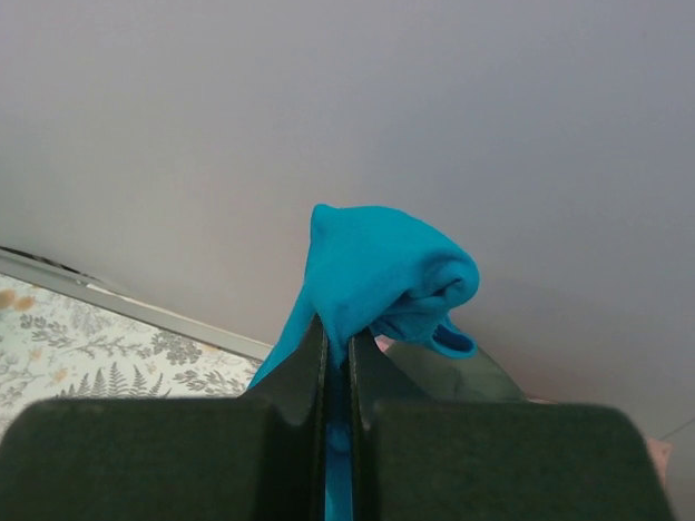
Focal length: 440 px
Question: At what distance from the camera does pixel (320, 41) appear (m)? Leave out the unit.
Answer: 0.272

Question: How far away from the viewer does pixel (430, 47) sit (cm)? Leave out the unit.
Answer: 25.0

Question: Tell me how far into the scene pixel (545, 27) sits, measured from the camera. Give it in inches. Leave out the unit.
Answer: 8.8

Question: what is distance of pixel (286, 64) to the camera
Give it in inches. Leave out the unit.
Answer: 11.4

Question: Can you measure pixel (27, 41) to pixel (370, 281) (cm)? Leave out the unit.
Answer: 41.5

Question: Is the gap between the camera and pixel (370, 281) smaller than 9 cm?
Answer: no

